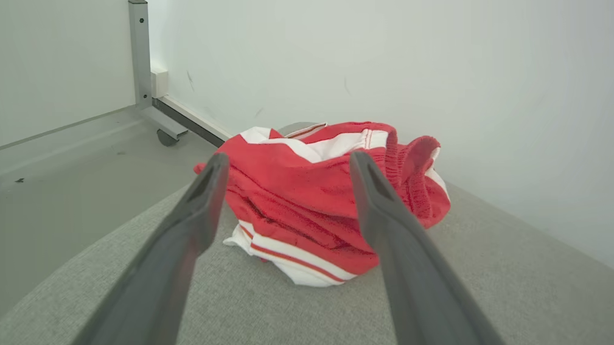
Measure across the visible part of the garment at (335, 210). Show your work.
Actual size ≈ 13.6 cm
Edge pixels: (331, 125), (339, 283)
Size in the image = √((339 − 331)² + (283 − 125)²) = 158 px
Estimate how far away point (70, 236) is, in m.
0.595
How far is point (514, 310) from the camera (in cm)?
26.8
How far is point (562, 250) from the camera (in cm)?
36.6
